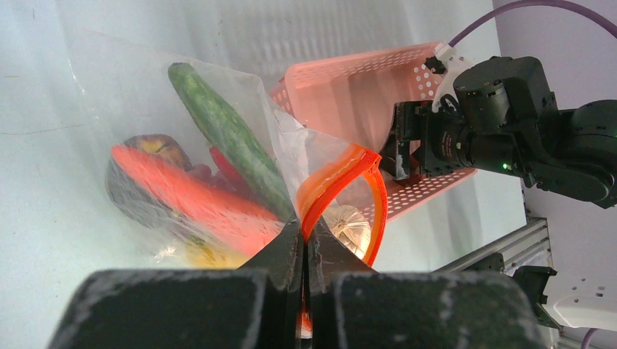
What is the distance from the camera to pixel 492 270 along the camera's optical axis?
2.030 ft

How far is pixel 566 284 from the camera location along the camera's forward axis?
1.455ft

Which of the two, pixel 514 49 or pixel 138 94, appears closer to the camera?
pixel 138 94

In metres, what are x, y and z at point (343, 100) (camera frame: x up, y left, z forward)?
(0.111, -0.049, 0.467)

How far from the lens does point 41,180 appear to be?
0.948 ft

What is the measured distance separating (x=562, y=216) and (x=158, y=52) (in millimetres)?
872

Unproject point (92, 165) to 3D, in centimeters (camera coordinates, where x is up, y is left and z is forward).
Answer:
(1.0, 21.7, 30.9)

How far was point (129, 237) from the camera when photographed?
1.054 feet

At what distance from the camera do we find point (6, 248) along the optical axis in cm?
27.5

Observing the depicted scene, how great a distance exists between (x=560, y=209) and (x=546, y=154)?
0.574 m

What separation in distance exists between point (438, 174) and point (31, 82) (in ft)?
1.482

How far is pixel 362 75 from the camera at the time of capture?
19.20 inches

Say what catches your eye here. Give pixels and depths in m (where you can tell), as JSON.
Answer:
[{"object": "zip-top bag", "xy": [291, 149]}, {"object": "pink basket", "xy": [342, 81], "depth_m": 0.468}]

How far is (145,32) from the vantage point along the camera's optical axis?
0.340 meters

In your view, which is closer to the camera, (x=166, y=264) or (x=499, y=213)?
(x=166, y=264)

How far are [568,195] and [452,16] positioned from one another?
18.81 inches

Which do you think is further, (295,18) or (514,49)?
(514,49)

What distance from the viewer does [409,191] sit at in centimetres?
45.9
